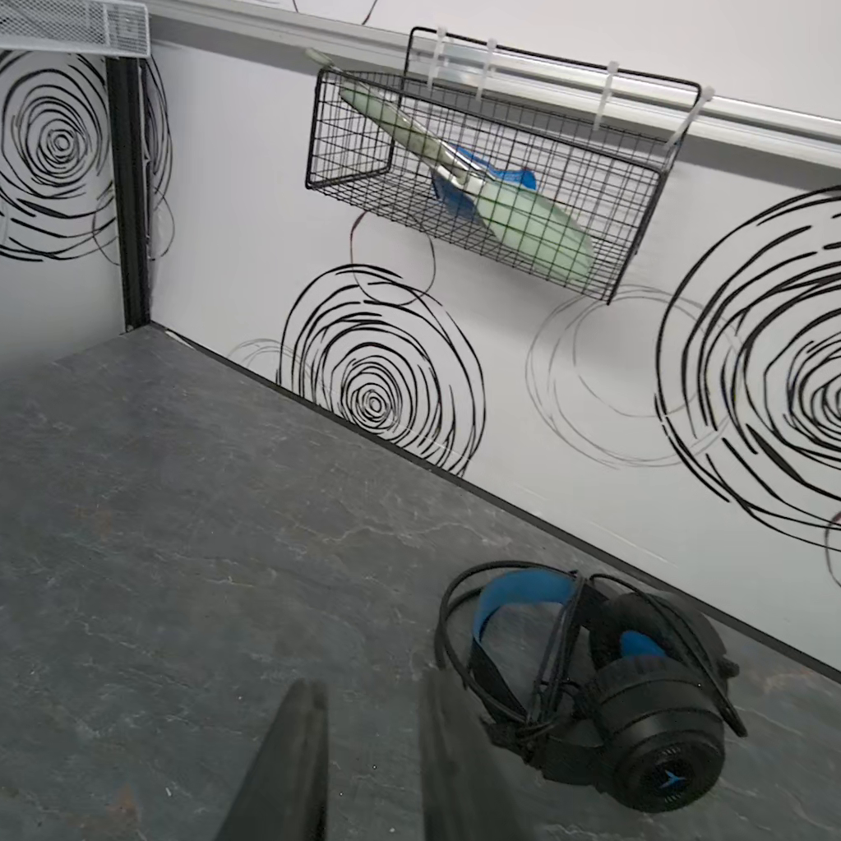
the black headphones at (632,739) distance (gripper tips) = 36.3 centimetres.
